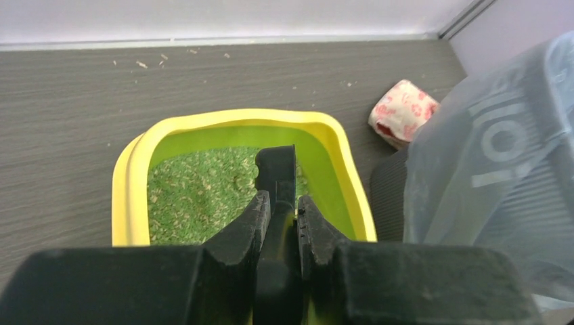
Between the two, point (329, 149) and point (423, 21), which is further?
point (423, 21)

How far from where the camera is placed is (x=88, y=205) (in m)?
0.356

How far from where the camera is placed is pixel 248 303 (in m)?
0.070

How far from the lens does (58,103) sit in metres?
0.383

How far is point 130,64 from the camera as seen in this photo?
43.8 cm

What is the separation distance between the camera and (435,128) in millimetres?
369

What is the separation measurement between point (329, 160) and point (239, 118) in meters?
0.156

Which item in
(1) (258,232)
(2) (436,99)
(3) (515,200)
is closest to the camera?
(1) (258,232)

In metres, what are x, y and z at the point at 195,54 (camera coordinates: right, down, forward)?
(-0.153, -0.183, 0.485)

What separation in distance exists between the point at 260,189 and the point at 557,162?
246 mm

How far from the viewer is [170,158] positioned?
1.255ft

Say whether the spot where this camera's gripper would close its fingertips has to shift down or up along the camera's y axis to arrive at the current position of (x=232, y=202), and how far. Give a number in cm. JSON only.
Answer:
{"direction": "down", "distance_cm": 3.3}

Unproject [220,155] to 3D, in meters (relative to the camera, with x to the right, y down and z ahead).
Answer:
(-0.093, -0.013, 0.410)

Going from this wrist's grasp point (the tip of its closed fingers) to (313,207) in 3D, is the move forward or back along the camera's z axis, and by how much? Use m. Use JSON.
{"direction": "back", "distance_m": 0.031}

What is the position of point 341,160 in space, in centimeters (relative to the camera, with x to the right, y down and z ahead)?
(6.6, -0.5, 35.5)

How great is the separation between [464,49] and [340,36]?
1.280 feet

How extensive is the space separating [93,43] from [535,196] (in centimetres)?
57.2

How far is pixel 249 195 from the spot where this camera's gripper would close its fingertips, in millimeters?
263

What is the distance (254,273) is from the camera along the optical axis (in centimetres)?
7.5

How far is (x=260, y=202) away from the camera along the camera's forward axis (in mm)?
125

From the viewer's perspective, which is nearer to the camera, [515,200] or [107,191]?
[515,200]

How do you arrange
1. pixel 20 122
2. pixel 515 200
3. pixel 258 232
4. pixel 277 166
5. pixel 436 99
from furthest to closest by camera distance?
1. pixel 436 99
2. pixel 20 122
3. pixel 515 200
4. pixel 277 166
5. pixel 258 232

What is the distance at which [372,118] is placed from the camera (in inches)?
21.27

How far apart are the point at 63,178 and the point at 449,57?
2.817ft

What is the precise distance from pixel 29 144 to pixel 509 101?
0.539 metres

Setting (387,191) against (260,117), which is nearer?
(260,117)

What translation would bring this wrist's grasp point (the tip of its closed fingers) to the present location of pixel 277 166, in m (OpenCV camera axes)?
(-0.004, -0.016, 0.037)
